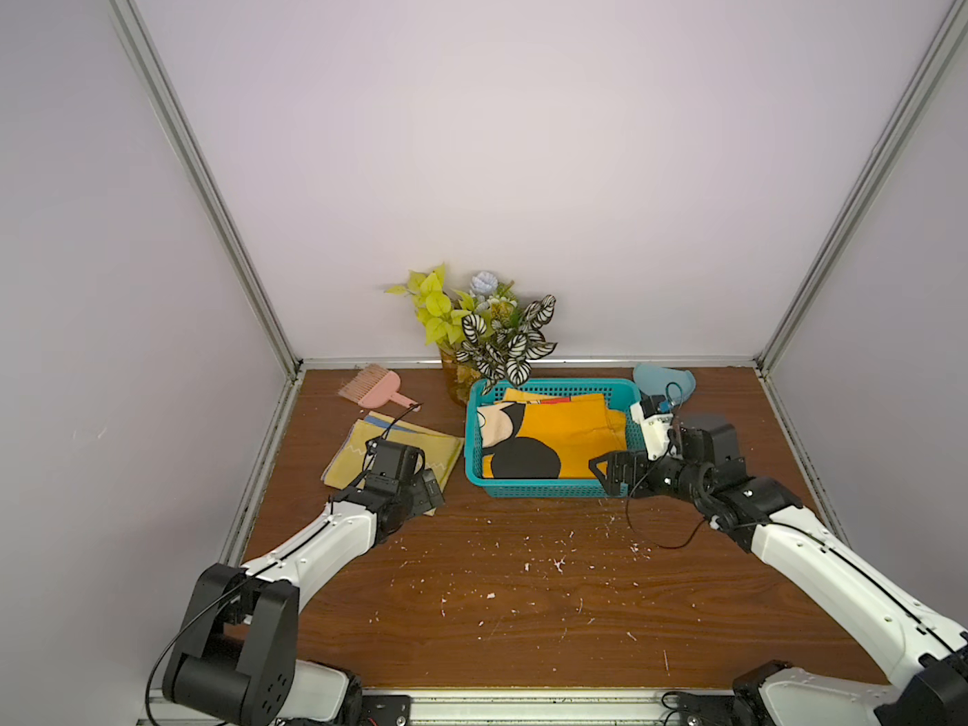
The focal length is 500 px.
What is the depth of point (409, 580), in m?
0.898
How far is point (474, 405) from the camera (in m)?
1.024
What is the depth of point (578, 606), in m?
0.861
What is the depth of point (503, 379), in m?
0.935
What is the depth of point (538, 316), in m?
0.996
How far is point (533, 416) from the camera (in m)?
1.046
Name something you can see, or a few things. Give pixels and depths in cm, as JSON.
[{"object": "artificial potted plant", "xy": [489, 333], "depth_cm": 93.6}]
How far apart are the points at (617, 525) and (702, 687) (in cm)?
29.2
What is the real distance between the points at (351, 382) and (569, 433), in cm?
53.8
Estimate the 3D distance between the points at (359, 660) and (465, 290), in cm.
69.9
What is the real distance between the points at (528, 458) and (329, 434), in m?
0.453
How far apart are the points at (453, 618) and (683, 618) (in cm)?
39.0
